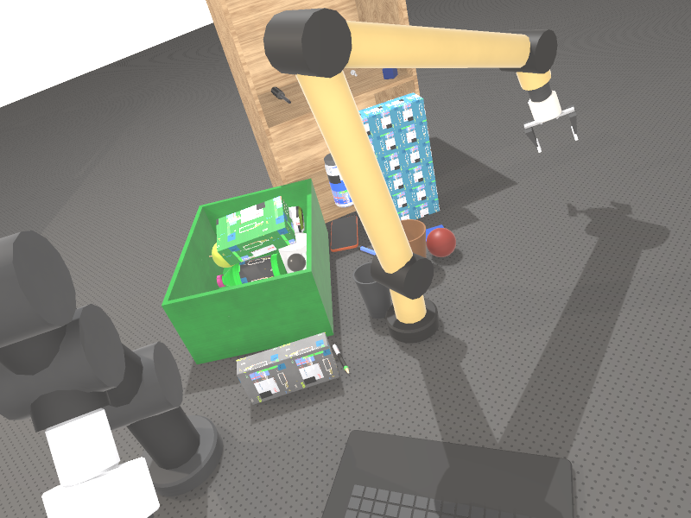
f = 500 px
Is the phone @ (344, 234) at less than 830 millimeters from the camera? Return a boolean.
False
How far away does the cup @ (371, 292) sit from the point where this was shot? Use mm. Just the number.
983
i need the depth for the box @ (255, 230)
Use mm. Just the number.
1081
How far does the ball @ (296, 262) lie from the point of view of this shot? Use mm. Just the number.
1104
